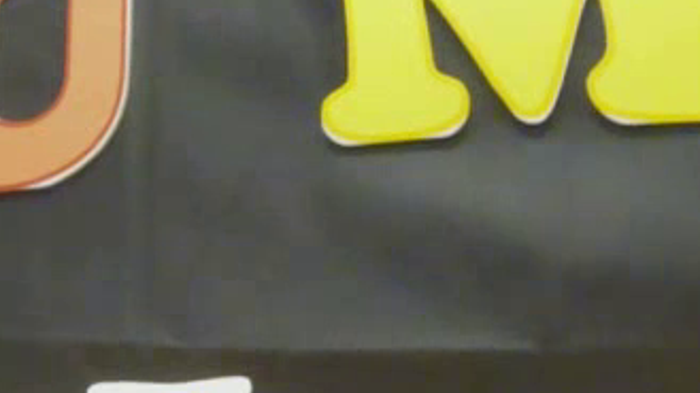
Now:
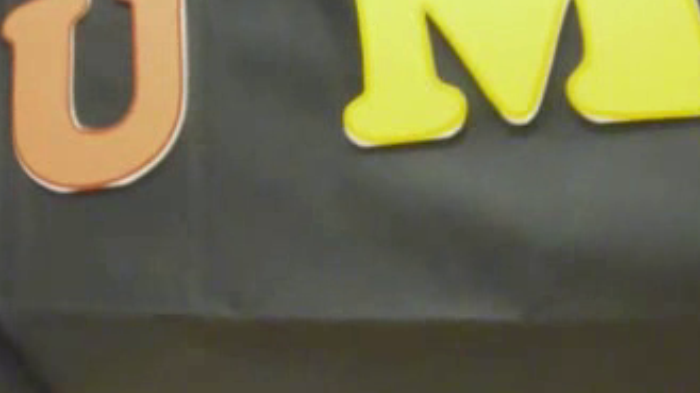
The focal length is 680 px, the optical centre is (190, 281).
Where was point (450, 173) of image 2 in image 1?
[447, 177]
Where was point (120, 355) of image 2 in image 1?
[33, 389]
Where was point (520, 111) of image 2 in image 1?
[533, 108]
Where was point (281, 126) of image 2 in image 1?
[242, 120]
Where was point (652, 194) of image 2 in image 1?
[681, 205]
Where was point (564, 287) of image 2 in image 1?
[582, 310]
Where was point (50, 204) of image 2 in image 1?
out of view
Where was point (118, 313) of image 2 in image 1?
[32, 338]
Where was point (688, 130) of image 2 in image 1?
out of view
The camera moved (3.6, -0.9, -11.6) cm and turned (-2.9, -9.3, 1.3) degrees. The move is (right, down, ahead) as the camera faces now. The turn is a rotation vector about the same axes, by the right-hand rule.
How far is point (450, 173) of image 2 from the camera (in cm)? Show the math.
Match in image 1: (447, 177)
Lens distortion: too large to triangulate
Depth by eye ≈ 52.7 cm
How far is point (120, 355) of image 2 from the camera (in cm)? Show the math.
Match in image 1: (33, 389)
Lens distortion: too large to triangulate
Depth by eye ≈ 73.6 cm
